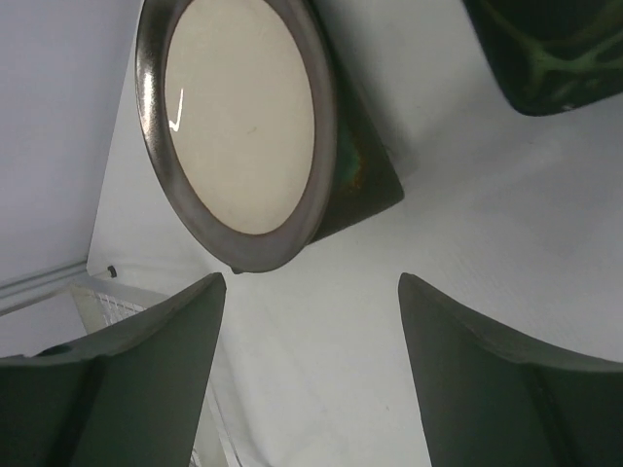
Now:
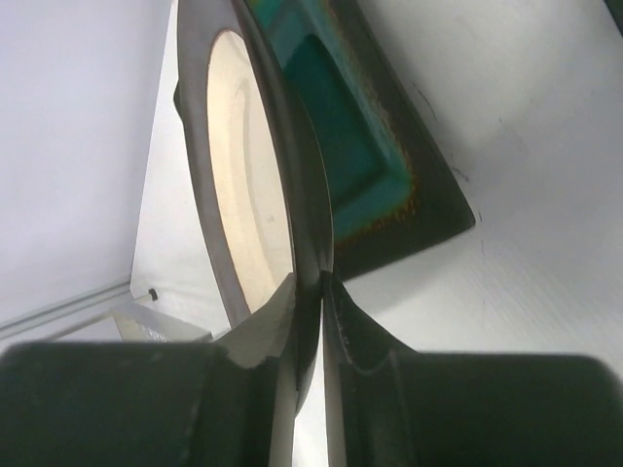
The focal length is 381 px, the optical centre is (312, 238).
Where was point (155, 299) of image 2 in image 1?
[114, 276]
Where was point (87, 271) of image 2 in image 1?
[41, 248]
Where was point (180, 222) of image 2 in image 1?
[145, 199]
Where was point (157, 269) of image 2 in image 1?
[117, 246]
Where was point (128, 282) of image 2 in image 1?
[84, 262]
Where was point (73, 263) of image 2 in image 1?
[27, 239]
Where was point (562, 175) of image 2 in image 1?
[468, 161]
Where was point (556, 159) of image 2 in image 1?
[464, 148]
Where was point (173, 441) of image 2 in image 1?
on the gripper
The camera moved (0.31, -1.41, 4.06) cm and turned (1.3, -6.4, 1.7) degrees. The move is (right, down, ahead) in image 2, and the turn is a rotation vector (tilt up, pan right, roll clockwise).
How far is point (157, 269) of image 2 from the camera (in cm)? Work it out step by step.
Match in image 1: (117, 246)
Lens distortion: small
Corrected for the turn = (117, 246) rotated by (-1.3, 6.4, -1.7) degrees = (168, 259)
Disparity in x = 168 - 157 = 11 px
Pixels from centre = 168 - 312 = -144 px
Depth = (focal length * move right - pixels from centre * move ahead) / disparity = (381 * 0.31 - (-144) * 4.06) / 11 = (118.11 - (-584.64)) / 11 = 702.75 / 11 = 63.9 cm
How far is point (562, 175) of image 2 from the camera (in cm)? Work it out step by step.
Match in image 1: (468, 161)
Lens distortion: small
Corrected for the turn = (468, 161) rotated by (-1.3, 6.4, -1.7) degrees = (517, 161)
Disparity in x = 517 - 562 = -45 px
Pixels from centre = 517 - 312 = 205 px
Depth = (focal length * move right - pixels from centre * move ahead) / disparity = (381 * 0.31 - 205 * 4.06) / (-45) = (118.11 - 832.3) / (-45) = -714.19 / (-45) = 15.9 cm
